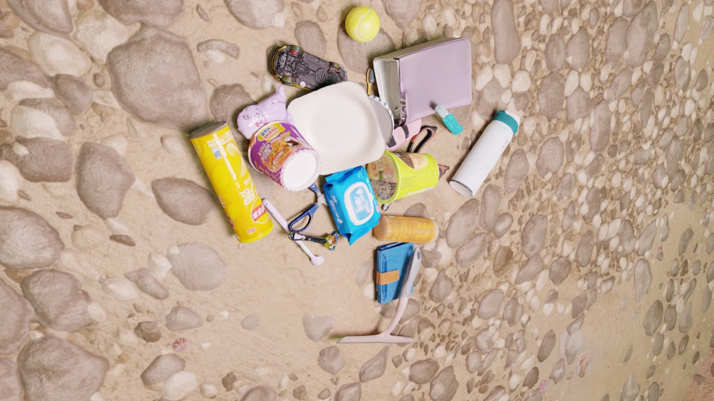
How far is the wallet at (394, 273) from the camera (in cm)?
116.9
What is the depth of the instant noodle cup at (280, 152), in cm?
92.0
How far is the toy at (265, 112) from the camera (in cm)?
92.6
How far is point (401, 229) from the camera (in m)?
1.114
